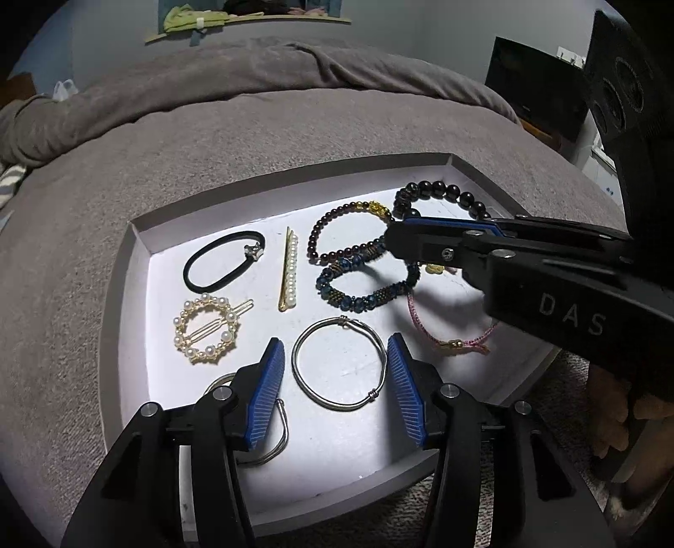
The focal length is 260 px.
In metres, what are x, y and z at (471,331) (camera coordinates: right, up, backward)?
(0.080, -0.032, -0.139)

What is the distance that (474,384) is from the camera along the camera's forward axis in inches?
4.69

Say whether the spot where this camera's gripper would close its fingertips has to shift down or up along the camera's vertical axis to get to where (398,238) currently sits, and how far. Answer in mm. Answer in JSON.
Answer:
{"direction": "up", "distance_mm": 55}

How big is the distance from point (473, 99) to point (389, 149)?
0.644 metres

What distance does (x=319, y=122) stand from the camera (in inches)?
13.37

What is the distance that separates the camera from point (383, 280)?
6.35 inches

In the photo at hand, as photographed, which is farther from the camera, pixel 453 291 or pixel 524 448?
pixel 453 291

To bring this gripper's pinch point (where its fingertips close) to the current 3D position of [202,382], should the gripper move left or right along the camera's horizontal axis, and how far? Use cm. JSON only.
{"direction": "left", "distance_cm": 6.9}

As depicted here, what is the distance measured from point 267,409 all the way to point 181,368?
0.214ft

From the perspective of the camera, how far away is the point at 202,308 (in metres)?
0.141

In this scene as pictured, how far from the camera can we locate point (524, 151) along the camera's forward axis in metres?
0.401

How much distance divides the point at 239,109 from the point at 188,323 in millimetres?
431

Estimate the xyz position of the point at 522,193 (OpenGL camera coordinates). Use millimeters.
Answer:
(241, 110, -261)

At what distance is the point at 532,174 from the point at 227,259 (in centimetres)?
45.9

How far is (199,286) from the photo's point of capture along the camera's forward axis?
150 mm

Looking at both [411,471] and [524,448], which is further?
[411,471]

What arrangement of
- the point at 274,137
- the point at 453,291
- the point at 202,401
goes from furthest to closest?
the point at 274,137
the point at 453,291
the point at 202,401

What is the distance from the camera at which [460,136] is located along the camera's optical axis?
0.371 meters

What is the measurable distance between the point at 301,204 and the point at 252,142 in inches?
6.41

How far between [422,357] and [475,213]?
14.9 cm

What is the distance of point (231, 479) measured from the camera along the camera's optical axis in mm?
45

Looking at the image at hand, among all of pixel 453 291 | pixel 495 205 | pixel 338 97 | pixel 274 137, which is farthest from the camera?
pixel 338 97

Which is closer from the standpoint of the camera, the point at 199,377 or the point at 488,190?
the point at 199,377

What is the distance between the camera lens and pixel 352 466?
3.69 inches

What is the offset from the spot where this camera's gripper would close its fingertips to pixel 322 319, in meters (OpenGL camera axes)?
(-0.007, 0.012, -0.010)

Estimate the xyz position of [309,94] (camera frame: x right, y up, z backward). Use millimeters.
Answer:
(-59, 395, -455)

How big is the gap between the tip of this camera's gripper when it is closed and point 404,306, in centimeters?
4.8
